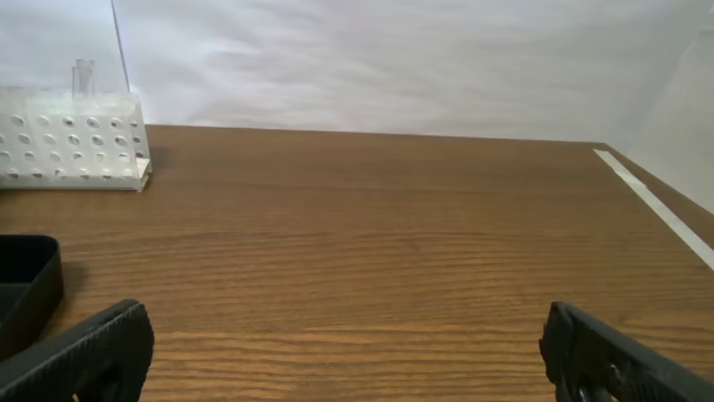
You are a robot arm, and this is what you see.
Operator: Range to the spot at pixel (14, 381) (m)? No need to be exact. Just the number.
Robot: 0.06
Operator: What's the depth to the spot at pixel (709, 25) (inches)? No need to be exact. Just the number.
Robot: 25
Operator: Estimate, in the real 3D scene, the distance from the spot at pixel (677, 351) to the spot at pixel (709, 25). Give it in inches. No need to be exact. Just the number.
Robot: 22
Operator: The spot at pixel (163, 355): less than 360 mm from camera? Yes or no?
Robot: Yes
